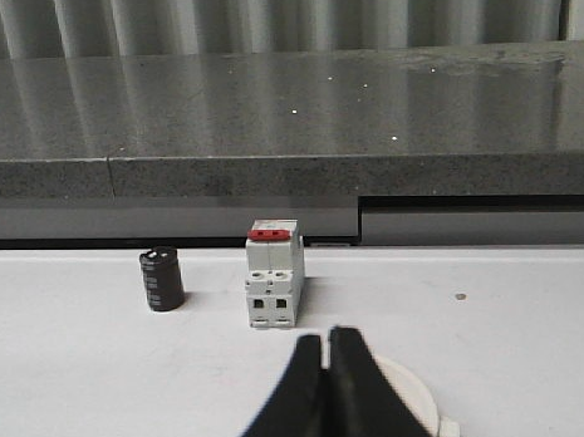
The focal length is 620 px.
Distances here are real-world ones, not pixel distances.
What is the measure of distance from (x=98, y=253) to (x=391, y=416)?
57.8cm

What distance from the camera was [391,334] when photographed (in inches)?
18.12

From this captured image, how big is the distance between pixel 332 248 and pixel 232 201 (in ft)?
0.344

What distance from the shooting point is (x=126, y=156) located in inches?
23.01

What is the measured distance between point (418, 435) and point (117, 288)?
50.7 centimetres

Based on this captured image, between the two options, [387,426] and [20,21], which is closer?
[387,426]

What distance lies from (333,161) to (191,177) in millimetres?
132

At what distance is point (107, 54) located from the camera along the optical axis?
1165 mm

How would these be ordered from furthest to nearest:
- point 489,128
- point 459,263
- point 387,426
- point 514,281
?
point 489,128, point 459,263, point 514,281, point 387,426

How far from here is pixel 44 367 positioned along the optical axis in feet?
1.507

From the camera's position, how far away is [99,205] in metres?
0.620

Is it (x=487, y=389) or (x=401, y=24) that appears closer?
(x=487, y=389)

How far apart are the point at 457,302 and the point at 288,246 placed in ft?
0.481

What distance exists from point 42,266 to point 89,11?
0.674 m

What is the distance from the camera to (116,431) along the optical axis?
393 mm

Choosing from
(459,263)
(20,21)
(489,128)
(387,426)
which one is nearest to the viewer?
(387,426)

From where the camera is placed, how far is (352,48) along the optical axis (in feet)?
3.545

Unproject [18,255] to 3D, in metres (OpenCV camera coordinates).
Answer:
(-0.270, 0.036, 0.631)

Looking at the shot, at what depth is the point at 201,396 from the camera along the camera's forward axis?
1.361 feet

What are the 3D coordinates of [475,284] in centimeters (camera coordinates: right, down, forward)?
(15.4, 5.5, 51.5)

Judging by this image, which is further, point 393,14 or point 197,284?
point 393,14

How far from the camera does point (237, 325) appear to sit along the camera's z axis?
1.598 feet

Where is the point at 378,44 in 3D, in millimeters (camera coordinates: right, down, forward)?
(151, -303, 1068)
